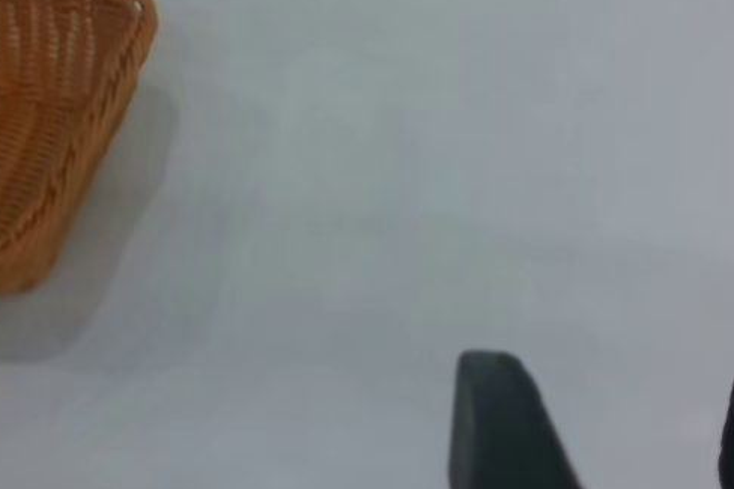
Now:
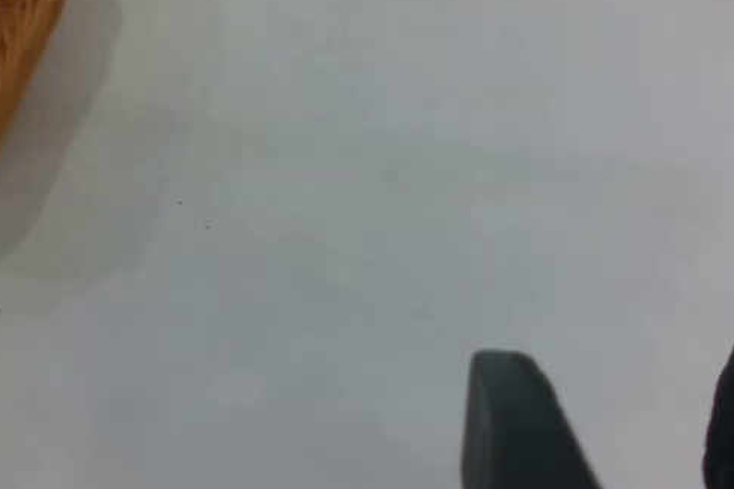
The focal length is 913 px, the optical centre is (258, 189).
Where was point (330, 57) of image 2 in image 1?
[378, 159]
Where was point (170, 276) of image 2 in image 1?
[224, 373]
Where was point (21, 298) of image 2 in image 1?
[81, 394]
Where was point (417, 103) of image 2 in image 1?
[465, 204]
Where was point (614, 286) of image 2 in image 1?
[667, 390]
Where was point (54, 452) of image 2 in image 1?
out of view
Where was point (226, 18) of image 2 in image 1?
[278, 122]
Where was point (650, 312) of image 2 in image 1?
[705, 416]
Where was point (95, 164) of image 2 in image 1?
[153, 262]
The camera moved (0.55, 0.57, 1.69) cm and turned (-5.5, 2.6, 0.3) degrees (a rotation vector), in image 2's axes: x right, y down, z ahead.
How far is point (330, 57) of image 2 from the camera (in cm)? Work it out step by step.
In image 1: (378, 159)
Lens distortion: small
With the camera's turn undone = (378, 159) rotated by (5.5, -2.6, -0.3) degrees = (336, 71)
Parallax in y = 71 - 57 = 14 px
Pixels from centre = 71 - 189 = -118 px
Depth = (focal length * move down - pixels from centre * move ahead) / parallax = (913 * 0.57 - (-118) * 1.69) / 14 = (520.41 - (-199.42)) / 14 = 719.83 / 14 = 51.4 cm
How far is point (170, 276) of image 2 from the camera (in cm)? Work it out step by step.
In image 1: (224, 373)
Lens distortion: small
With the camera's turn undone = (224, 373) rotated by (5.5, -2.6, -0.3) degrees = (184, 284)
Parallax in x = 184 - 170 = 14 px
Pixels from centre = 184 - 258 = -74 px
Depth = (focal length * move right - pixels from centre * move ahead) / parallax = (913 * 0.55 - (-74) * 1.69) / 14 = (502.15 - (-125.06)) / 14 = 627.21 / 14 = 44.8 cm
